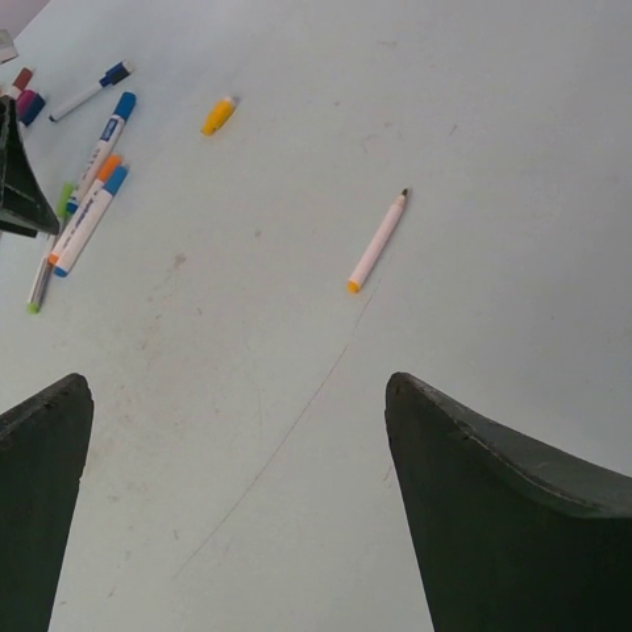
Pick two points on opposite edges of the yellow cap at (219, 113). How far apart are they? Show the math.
Real size ≈ 4.3 cm
Endpoints: (202, 132), (235, 98)
Apparent size = sqrt((235 - 202)^2 + (132 - 98)^2) = 47 px
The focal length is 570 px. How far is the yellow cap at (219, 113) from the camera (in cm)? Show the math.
Distance from the camera = focal length * real size / apparent size = 570 * 4.3 / 47 = 52.1 cm
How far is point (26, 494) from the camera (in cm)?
10.4
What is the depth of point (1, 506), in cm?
9.4
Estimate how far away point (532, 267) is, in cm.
35.4
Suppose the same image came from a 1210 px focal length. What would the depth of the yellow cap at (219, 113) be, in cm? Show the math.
Distance from the camera = focal length * real size / apparent size = 1210 * 4.3 / 47 = 110.7 cm
